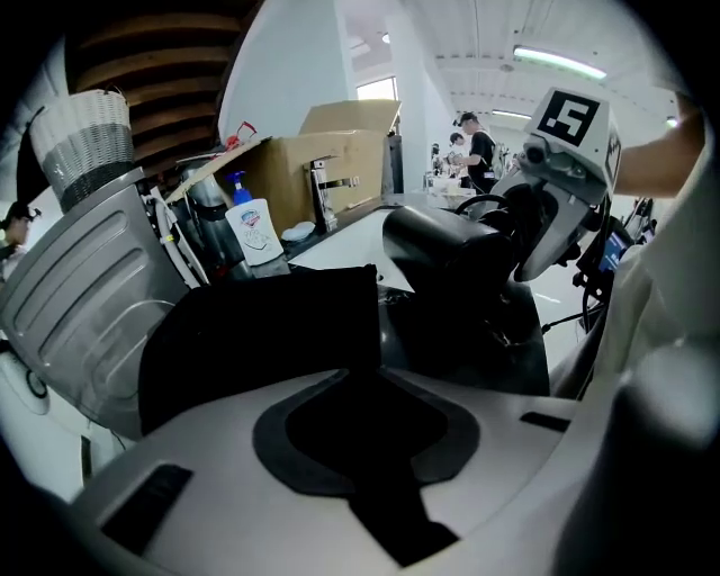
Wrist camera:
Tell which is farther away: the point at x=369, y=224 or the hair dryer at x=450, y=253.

The point at x=369, y=224.

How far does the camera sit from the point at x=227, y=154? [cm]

~24.7 cm.

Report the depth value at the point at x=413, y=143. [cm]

~126.5 cm.

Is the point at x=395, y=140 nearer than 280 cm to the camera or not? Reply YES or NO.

YES.

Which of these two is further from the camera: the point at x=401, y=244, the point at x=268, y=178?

The point at x=268, y=178.

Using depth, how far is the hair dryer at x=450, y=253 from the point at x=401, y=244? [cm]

~5.5 cm.

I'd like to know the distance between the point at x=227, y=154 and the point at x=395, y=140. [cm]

~178.8 cm.

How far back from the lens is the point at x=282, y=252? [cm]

~33.4 cm.

